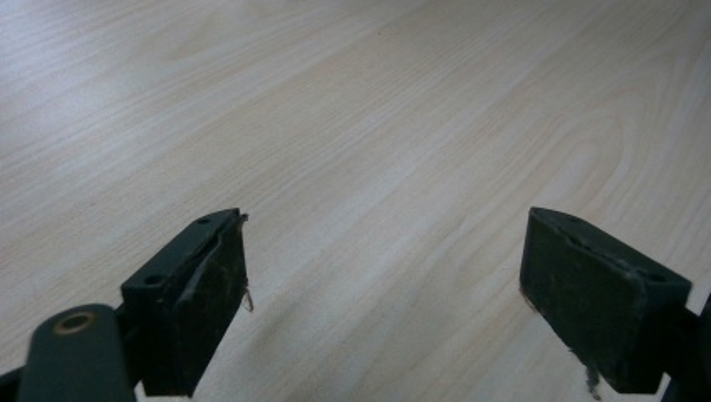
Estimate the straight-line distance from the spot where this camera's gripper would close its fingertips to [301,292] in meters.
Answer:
0.040

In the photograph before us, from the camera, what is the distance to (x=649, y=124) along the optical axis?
0.595ft

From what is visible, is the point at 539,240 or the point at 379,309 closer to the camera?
the point at 539,240

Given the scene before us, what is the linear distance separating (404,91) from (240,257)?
0.411 ft

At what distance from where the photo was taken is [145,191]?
14.4 centimetres

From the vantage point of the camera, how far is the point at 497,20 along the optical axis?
0.721 ft

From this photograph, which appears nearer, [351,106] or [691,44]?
[351,106]

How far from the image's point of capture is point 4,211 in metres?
0.136

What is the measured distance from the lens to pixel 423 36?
0.208 m

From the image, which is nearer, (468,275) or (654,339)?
(654,339)

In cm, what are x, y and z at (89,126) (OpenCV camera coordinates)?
(-11.8, -3.3, 16.0)

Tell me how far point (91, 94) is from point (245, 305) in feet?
0.427

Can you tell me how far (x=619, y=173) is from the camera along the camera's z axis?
6.45 inches

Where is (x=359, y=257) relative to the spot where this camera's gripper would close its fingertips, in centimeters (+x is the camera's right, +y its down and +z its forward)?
(-0.8, 1.3, 2.2)

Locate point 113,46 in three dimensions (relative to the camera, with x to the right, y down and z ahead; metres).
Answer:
(-0.126, -0.081, 0.188)

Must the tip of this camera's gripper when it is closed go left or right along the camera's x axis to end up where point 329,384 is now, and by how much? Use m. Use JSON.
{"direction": "left", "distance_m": 0.018}

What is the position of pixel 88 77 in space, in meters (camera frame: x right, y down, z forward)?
(-0.130, -0.060, 0.175)

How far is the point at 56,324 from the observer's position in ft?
0.199

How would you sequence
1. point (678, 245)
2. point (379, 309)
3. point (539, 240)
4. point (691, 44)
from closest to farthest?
point (539, 240) < point (379, 309) < point (678, 245) < point (691, 44)

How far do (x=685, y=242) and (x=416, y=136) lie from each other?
0.386ft

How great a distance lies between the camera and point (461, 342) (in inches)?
4.79

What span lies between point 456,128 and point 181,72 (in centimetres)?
13.8

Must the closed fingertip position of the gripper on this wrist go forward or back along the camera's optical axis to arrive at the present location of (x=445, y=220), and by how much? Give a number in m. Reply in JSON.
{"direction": "forward", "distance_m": 0.032}

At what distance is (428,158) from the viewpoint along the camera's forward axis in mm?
161

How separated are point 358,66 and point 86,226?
5.56 inches

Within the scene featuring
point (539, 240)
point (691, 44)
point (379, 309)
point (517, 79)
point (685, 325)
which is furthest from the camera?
point (691, 44)

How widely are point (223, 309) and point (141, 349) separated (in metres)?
0.021
